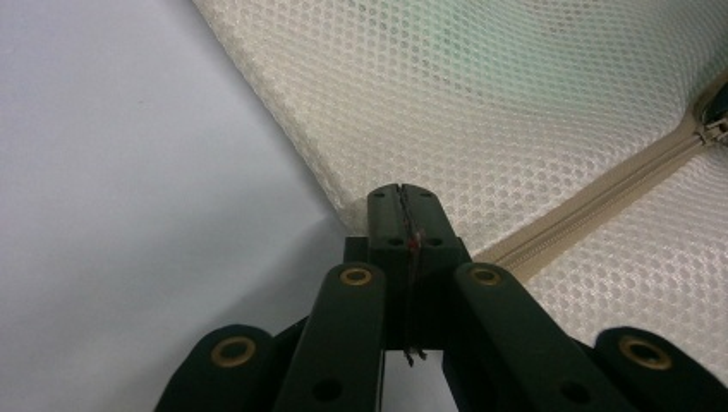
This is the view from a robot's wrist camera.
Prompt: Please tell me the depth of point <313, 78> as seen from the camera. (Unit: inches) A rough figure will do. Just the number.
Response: 5

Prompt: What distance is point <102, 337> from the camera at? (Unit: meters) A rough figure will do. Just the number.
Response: 0.09

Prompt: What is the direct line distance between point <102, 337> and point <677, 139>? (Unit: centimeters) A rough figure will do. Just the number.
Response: 19

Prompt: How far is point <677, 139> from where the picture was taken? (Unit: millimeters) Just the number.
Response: 136

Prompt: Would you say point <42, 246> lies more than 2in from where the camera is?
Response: yes

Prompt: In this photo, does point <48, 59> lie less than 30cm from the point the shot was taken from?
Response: yes

